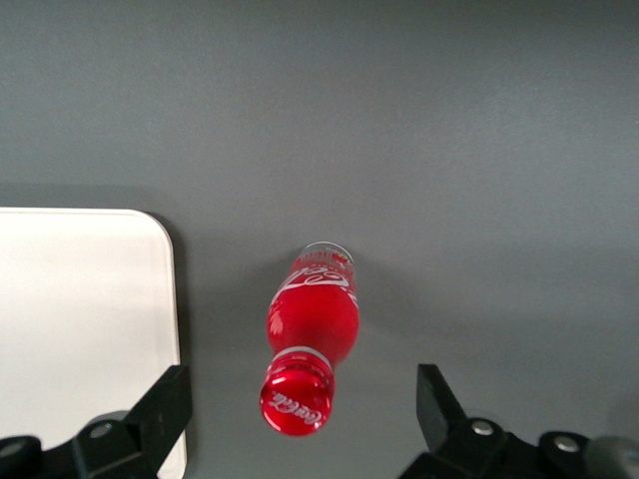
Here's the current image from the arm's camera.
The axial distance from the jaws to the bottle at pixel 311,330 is 0.028 m.
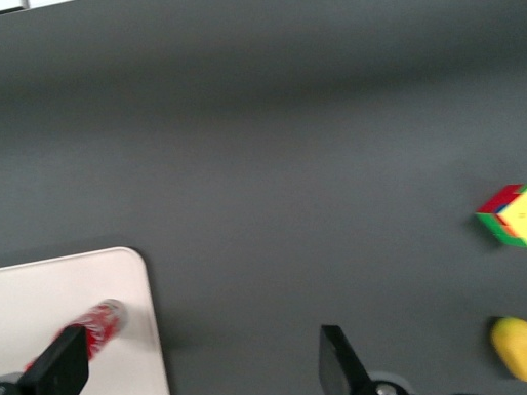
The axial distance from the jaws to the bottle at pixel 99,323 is 0.310 m.
